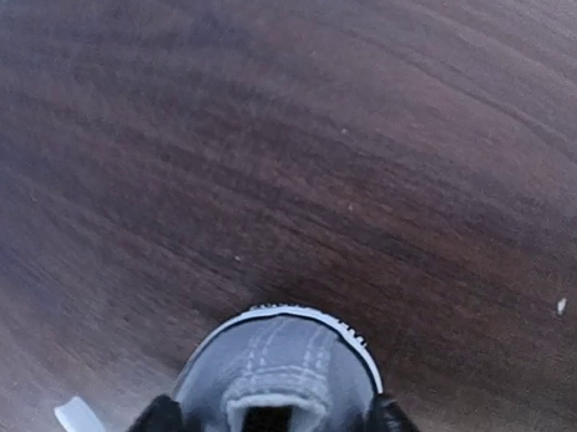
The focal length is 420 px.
The distance from the camera to point (540,147) is 5.8 inches.
The Euclidean distance from point (464,245) to point (299,219) measures 2.4 inches.
Straight-line distance, point (148,74) to point (467,26): 5.5 inches.
The straight-line distance between point (553,18) and point (540,147) is 2.7 inches.
